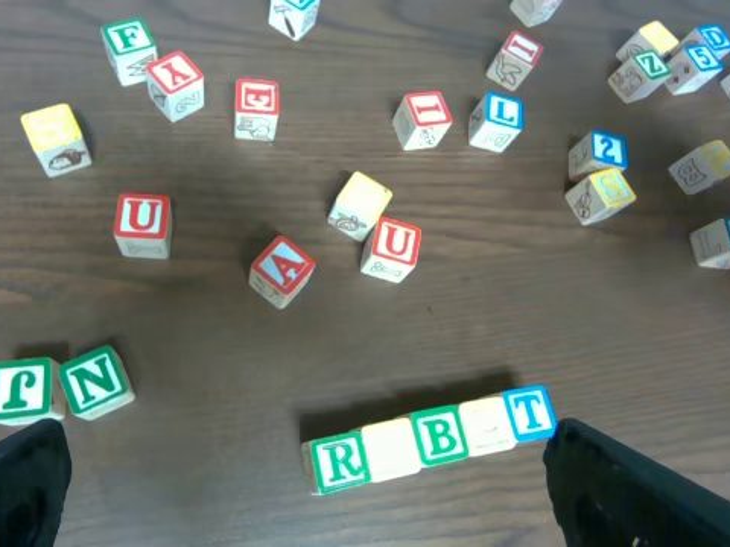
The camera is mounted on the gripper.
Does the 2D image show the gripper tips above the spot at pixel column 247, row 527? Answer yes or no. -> yes
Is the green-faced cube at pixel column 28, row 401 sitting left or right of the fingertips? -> left
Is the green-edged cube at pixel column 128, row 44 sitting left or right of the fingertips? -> left
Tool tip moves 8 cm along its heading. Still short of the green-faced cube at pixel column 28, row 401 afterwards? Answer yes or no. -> yes
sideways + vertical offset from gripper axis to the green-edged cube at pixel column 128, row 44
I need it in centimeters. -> left by 12.2 cm; up by 6.5 cm
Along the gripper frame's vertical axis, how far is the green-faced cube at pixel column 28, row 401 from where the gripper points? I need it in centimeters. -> down by 9.7 cm
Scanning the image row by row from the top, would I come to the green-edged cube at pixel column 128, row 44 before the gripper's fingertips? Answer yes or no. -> yes
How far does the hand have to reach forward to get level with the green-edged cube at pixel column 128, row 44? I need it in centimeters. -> 30.9 cm
